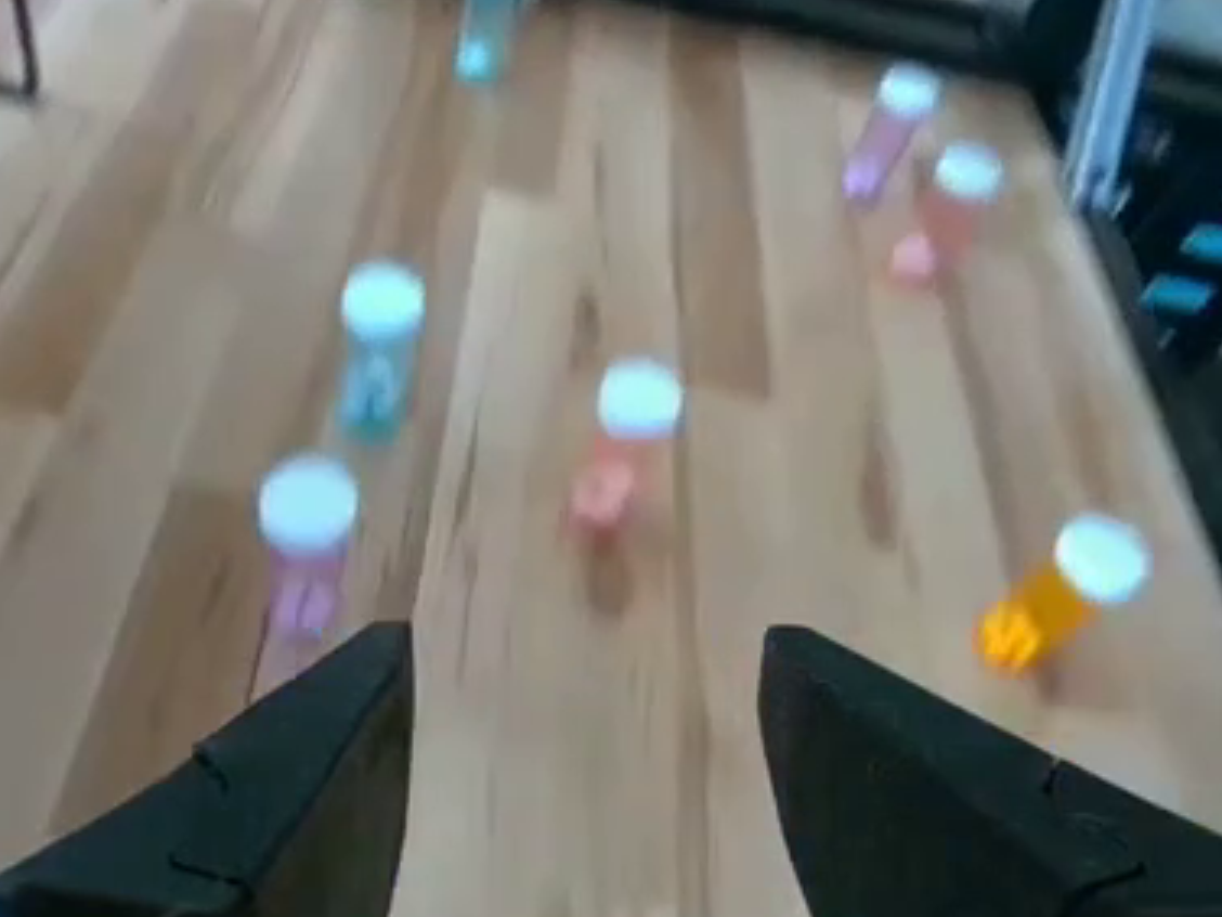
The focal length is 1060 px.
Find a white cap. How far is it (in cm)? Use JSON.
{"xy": [1100, 551], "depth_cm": 33.1}
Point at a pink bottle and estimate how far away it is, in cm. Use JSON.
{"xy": [905, 105], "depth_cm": 48.5}
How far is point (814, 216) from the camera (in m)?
0.52
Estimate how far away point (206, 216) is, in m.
0.44
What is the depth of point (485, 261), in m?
0.45
